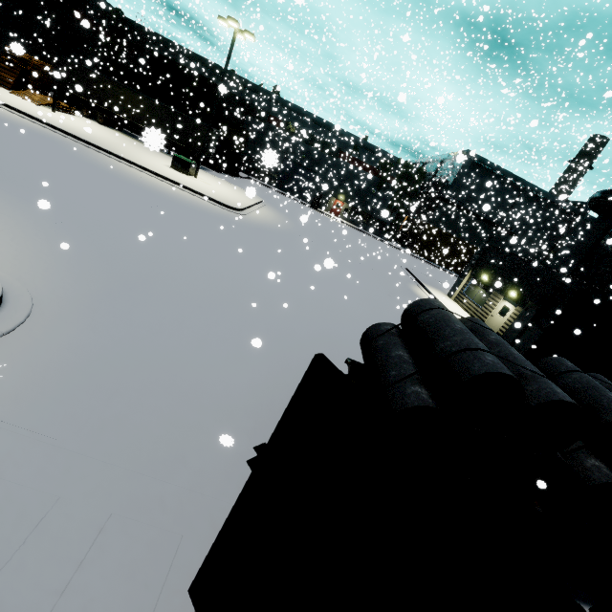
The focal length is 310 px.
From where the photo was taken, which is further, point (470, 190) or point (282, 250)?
point (470, 190)

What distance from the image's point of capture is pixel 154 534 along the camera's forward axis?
3424mm

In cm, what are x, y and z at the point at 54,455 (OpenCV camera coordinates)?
(-303, 180, 368)

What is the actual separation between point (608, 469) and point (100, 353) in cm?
791

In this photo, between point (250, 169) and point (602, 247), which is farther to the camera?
point (250, 169)

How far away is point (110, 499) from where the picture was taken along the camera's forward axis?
3.53 meters

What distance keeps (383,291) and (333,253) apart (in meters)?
5.21

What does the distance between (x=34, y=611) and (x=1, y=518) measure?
0.95 m

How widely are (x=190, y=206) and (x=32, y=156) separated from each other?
255 inches

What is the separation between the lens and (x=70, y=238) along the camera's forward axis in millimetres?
8258

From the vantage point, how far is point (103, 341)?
18.3 ft

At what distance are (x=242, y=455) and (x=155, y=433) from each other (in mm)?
1328

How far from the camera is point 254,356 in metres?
7.16

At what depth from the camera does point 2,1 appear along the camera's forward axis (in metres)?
26.1

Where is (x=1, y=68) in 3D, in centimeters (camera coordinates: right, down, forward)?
(-2180, -1701, 2191)

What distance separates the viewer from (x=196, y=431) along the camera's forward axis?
188 inches

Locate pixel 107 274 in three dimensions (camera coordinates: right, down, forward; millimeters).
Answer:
(-4866, -762, 7504)

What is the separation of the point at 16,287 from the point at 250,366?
4.63m

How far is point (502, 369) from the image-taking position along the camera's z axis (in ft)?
11.4

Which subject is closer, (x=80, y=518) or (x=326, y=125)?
(x=80, y=518)

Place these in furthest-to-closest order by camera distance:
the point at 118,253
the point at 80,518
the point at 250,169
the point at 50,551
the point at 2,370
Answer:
1. the point at 250,169
2. the point at 118,253
3. the point at 2,370
4. the point at 80,518
5. the point at 50,551

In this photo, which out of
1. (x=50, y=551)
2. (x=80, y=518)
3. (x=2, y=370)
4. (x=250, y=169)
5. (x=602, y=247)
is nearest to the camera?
(x=50, y=551)

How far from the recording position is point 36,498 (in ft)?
10.7
